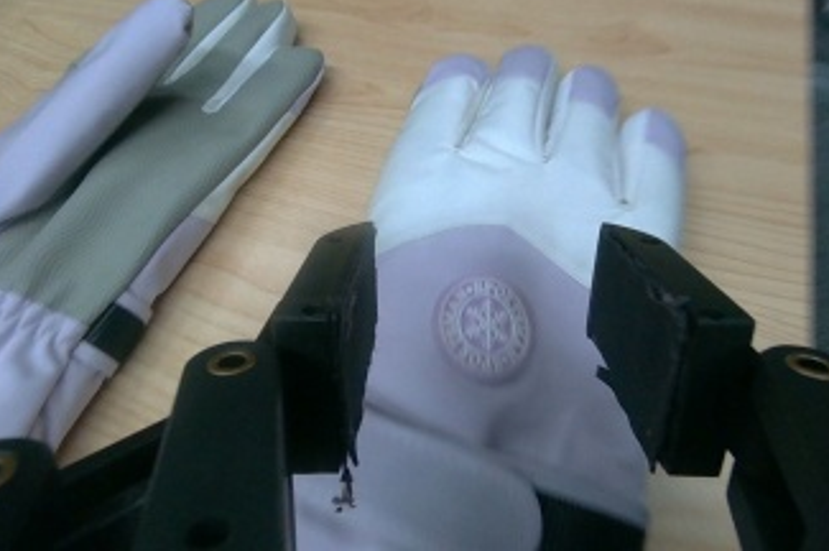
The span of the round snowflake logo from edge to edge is 2.7cm.
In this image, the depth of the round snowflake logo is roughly 16.7cm.
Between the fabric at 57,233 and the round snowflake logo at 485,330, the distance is 15.3cm.
